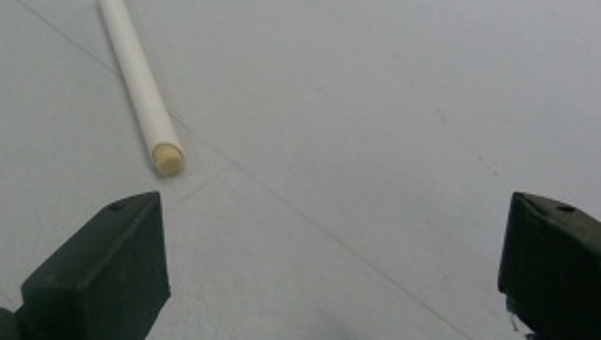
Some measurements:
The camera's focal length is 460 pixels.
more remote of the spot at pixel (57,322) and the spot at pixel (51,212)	the spot at pixel (51,212)
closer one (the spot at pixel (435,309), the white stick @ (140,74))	the spot at pixel (435,309)
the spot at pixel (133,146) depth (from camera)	193 millimetres
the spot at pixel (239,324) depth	144 millimetres
